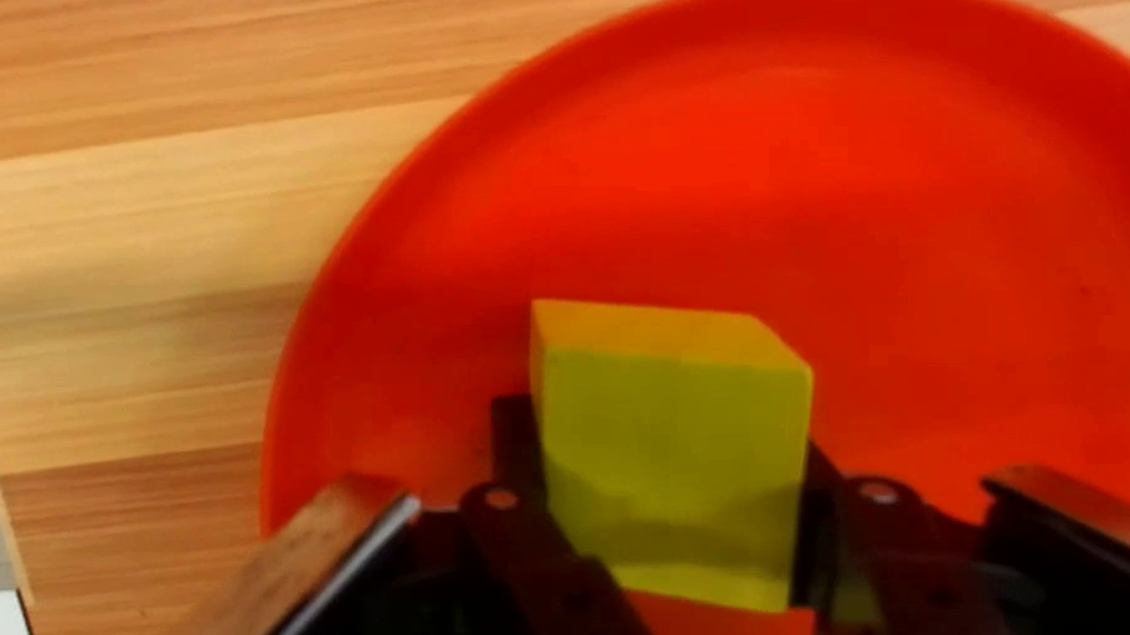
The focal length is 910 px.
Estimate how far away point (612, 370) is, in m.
0.139
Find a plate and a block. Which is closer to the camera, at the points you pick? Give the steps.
Plate: at (888, 181), depth ≈ 17.8 cm
Block: at (675, 471), depth ≈ 14.1 cm
Comparison: 14.1 < 17.8
Closer: block
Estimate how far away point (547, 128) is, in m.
0.173
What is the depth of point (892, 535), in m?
0.116
